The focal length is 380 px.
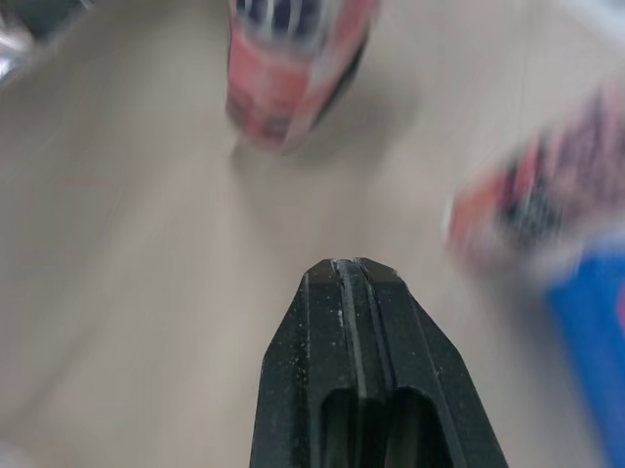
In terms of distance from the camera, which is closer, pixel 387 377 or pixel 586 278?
pixel 387 377

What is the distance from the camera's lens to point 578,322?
297 mm

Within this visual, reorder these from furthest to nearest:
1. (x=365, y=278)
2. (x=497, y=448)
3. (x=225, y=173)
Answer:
(x=225, y=173), (x=365, y=278), (x=497, y=448)

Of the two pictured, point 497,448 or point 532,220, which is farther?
point 532,220

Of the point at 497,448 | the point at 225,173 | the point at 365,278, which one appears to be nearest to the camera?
the point at 497,448

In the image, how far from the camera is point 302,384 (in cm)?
5.9

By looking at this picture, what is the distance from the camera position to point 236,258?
9.33 inches

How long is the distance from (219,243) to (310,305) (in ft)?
0.58

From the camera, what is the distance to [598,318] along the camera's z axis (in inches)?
11.14

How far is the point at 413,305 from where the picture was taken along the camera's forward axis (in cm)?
7.1

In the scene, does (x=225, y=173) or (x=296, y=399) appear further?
(x=225, y=173)

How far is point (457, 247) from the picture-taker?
300mm

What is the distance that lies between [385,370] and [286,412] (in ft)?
0.05

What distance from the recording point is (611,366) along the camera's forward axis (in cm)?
27.7

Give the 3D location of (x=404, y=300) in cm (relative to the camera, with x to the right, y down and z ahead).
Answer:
(1.7, 1.2, 7.1)

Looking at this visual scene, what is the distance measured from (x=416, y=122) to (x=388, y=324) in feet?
0.96

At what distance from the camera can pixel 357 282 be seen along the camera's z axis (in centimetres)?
7.6

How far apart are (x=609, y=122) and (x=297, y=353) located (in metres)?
0.22

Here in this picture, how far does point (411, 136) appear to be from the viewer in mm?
320

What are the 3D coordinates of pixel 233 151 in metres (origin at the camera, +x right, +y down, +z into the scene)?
(-0.056, -0.057, 0.262)

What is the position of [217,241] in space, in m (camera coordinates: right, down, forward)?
(-0.061, 0.004, 0.237)

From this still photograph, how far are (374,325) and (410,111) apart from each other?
0.30 m
